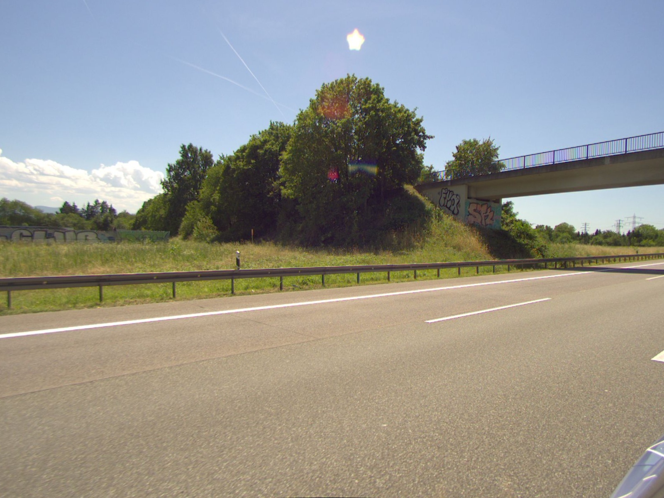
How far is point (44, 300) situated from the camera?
1209cm

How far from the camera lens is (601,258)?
38972mm

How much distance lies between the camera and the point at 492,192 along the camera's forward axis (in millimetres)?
37972

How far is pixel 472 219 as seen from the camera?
38615mm

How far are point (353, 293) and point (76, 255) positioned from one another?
16.4 meters

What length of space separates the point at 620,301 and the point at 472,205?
28818mm

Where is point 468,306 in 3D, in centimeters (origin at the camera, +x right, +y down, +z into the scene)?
(337, 136, 1024)

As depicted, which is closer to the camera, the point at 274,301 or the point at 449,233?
the point at 274,301

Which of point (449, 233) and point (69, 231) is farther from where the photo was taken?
point (69, 231)

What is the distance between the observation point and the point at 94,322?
8101 mm

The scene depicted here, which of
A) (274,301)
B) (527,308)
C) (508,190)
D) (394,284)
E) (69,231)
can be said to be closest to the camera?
(527,308)

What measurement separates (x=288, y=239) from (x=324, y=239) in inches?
265

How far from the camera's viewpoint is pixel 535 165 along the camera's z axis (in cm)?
3232

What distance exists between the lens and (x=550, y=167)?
31.3m

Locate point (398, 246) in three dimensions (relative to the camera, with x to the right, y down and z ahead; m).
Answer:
(5.31, -0.18, 32.85)

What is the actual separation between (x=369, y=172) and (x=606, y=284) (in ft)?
84.0

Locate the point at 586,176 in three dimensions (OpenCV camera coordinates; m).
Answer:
(19.22, -5.29, 31.22)

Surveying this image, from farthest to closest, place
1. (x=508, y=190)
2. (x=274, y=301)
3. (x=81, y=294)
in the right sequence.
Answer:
1. (x=508, y=190)
2. (x=81, y=294)
3. (x=274, y=301)

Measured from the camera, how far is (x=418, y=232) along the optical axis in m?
34.7

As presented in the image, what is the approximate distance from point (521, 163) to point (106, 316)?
32833mm

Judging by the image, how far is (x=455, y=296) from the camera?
12.1m

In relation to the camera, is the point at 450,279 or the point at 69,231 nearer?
the point at 450,279

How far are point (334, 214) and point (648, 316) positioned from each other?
3372 centimetres
